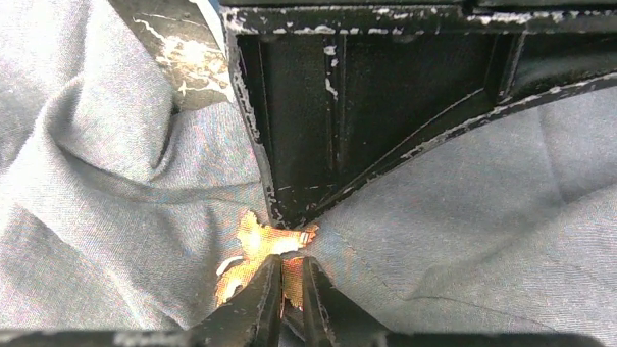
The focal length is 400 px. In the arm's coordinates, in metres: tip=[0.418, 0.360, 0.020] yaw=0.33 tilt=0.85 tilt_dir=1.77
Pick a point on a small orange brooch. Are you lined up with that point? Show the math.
Small orange brooch: at (255, 245)
Going straight down, the gripper lands at: (289, 264)
Offset right in the image ~ -0.013 m
Offset up in the image ~ 0.006 m
Image right, in the arm's axes = (cos(yaw), sin(yaw)) = (cos(0.33), sin(0.33)) = (0.946, 0.324)
Image up, in the arm's axes = (-sin(yaw), cos(yaw)) = (-0.324, 0.946)
Move = offset right * image right + offset up * image up = -0.013 * (0.946, 0.324) + 0.006 * (-0.324, 0.946) = (-0.014, 0.001) m
New position = tip + move = (0.418, 0.360) + (-0.014, 0.001) = (0.404, 0.361) m
Length of the move = sqrt((-0.014)**2 + 0.001**2) = 0.014 m
Lined up (within 0.02 m)? 0.014 < 0.02, so yes
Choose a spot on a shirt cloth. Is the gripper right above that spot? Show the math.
Shirt cloth: at (76, 178)
Going straight down, the gripper lands at: (289, 264)
Offset right in the image ~ -0.071 m
Offset up in the image ~ 0.031 m
Image right, in the arm's axes = (cos(yaw), sin(yaw)) = (cos(0.33), sin(0.33)) = (0.946, 0.324)
Image up, in the arm's axes = (-sin(yaw), cos(yaw)) = (-0.324, 0.946)
Move = offset right * image right + offset up * image up = -0.071 * (0.946, 0.324) + 0.031 * (-0.324, 0.946) = (-0.077, 0.006) m
New position = tip + move = (0.418, 0.360) + (-0.077, 0.006) = (0.341, 0.366) m
Length of the move = sqrt((-0.077)**2 + 0.006**2) = 0.077 m
Lined up (within 0.02 m)? 0.077 >= 0.02, so no
